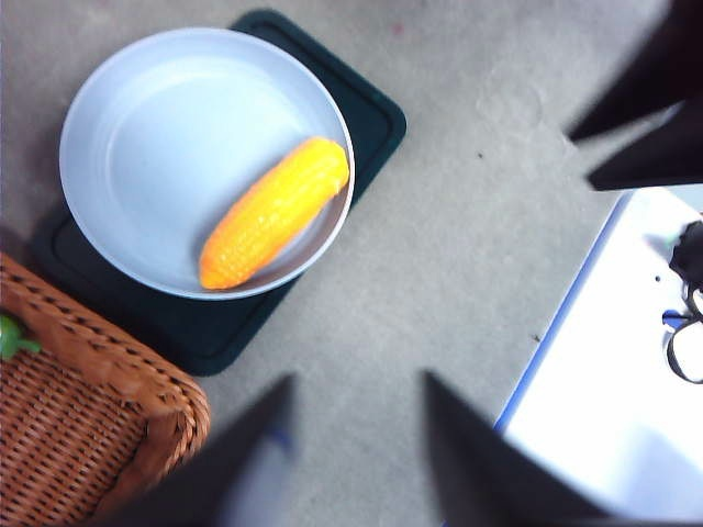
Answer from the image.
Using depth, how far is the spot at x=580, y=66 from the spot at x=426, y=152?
18.6 cm.
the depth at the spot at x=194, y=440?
29.3 cm.
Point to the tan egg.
The camera can't see the tan egg from here.
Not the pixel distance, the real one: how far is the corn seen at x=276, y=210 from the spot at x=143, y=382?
13.8 cm.
